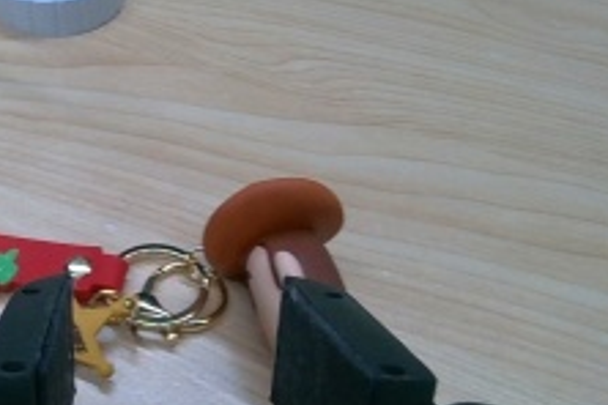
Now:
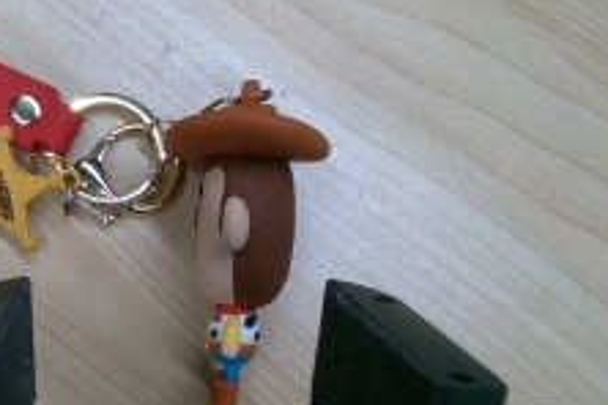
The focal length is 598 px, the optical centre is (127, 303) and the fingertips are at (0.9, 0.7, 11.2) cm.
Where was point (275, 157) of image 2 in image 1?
[302, 224]
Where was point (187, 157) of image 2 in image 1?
[225, 261]
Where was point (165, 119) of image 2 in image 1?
[198, 249]
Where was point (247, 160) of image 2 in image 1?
[280, 232]
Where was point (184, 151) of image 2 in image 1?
[222, 249]
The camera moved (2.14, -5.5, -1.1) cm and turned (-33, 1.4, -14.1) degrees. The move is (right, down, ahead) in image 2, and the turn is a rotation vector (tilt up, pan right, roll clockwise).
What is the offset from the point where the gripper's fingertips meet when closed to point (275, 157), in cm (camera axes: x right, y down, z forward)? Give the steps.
Same point in image 1: (302, 224)
Lens distortion: small
Without the rotation = (302, 224) rotated by (33, -1.4, 14.1) degrees = (399, -136)
Disparity in y = -136 - 157 = -293 px
Pixels from centre = -136 - 303 = -439 px
Depth = (focal length × move down - pixels from centre × move ahead) / disparity = (598 × (-5.5) - (-439) × (-1.1)) / (-293) = (-3289 - 482.9) / (-293) = -3771.9 / (-293) = 12.9 cm
Right of the camera = (x - centre x) × depth / focal length = (275 - 127) × 12.9 / 598 = 3.2 cm
Down from the camera = (y - centre y) × depth / focal length = (157 - 303) × 12.9 / 598 = -3.1 cm
From the fingertips = (right, down, depth) - fingertips = (3.2, -3.1, 12.9) - (0.9, 0.7, 11.2) = (2.3, -3.8, 1.7) cm
Between the fingers? no
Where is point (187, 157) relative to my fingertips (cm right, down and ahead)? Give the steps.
Same point in image 1: (225, 261)
Lens distortion: small
Without the rotation = (225, 261) rotated by (33, -1.4, 14.1) degrees = (289, -109)
Disparity in y = -109 - 157 = -266 px
Pixels from centre = -109 - 303 = -412 px
Depth = (focal length × move down - pixels from centre × move ahead) / disparity = (598 × (-5.5) - (-412) × (-1.1)) / (-266) = (-3289 - 453.2) / (-266) = -3742.2 / (-266) = 14.1 cm
Right of the camera = (x - centre x) × depth / focal length = (187 - 127) × 14.1 / 598 = 1.4 cm
Down from the camera = (y - centre y) × depth / focal length = (157 - 303) × 14.1 / 598 = -3.4 cm
From the fingertips = (right, down, depth) - fingertips = (1.4, -3.4, 14.1) - (0.9, 0.7, 11.2) = (0.5, -4.1, 2.9) cm
Between the fingers? no
